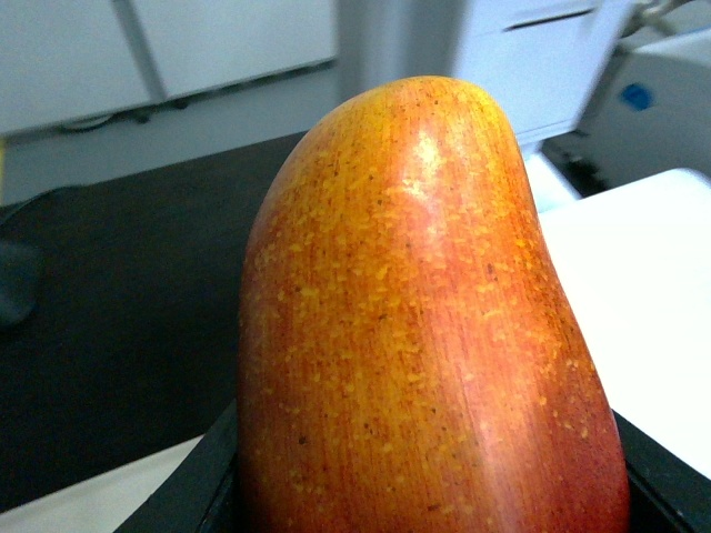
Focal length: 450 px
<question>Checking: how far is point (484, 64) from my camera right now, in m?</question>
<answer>It's roughly 0.272 m from the lens.</answer>
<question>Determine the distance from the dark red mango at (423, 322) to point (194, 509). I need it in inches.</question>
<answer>~1.7 in</answer>
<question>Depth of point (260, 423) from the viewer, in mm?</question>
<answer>It's about 64 mm away.</answer>
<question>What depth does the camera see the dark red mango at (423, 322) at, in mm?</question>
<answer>It's 59 mm away.</answer>
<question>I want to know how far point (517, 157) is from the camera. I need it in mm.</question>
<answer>About 79 mm.</answer>
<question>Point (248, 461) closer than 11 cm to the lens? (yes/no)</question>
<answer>Yes.</answer>
